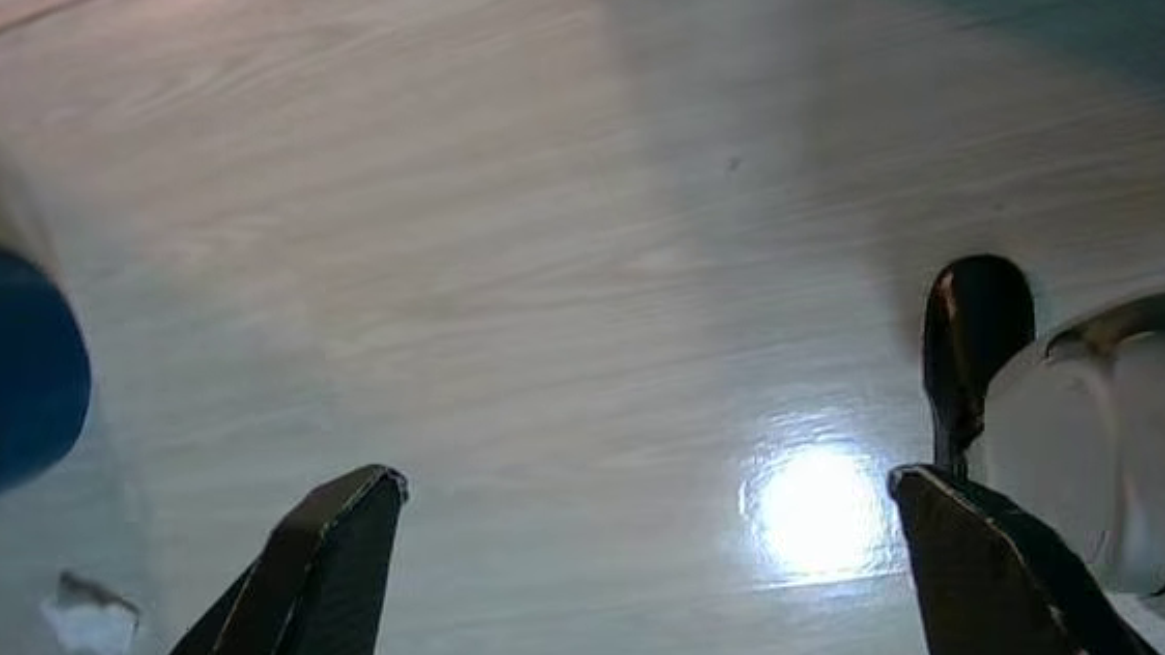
The small white scrap sits 76.4 cm from the camera.
The real width of the small white scrap is roughly 8.6 cm.
